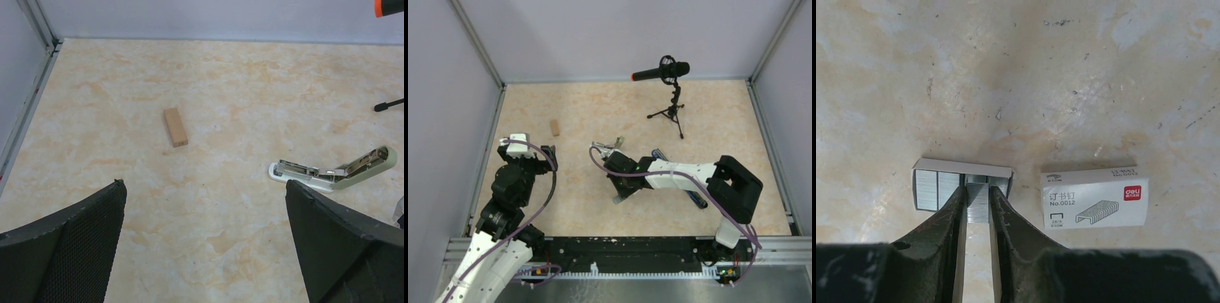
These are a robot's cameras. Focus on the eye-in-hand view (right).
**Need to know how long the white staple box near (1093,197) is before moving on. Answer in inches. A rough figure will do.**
2 inches

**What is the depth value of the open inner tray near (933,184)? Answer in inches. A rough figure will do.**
6 inches

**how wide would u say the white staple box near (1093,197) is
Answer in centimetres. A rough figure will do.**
3 centimetres

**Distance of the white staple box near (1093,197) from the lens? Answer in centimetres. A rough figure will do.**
14 centimetres

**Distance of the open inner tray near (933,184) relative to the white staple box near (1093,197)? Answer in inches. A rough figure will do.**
3 inches

